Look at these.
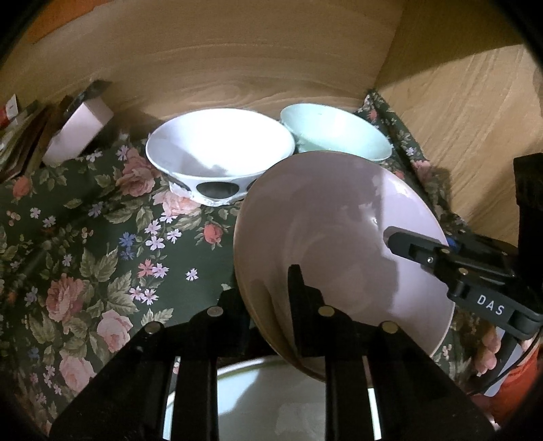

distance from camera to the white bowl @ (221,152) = 231 millimeters
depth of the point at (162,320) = 126 millimeters
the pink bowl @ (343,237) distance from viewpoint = 160 millimeters
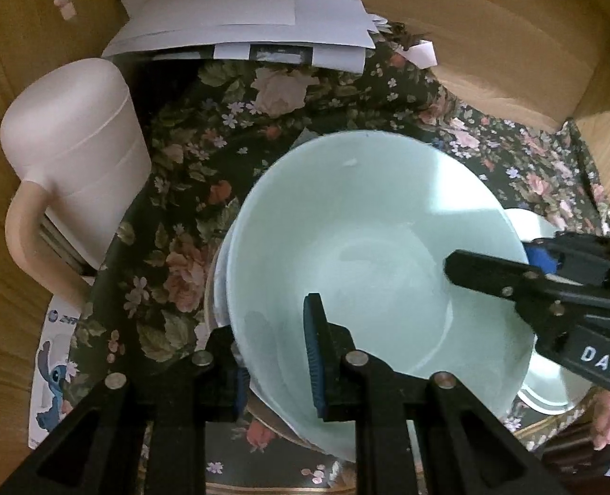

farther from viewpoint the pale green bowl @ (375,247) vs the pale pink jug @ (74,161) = the pale green bowl
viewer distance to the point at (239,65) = 204 millimeters
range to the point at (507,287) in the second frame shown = 105 millimeters
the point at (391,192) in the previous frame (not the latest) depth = 153 millimeters
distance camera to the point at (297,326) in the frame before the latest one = 73 millimeters
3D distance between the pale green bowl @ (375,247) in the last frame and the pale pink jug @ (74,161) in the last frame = 159 millimeters
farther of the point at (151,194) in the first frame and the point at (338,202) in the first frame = the point at (151,194) in the first frame
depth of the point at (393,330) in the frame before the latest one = 61 millimeters
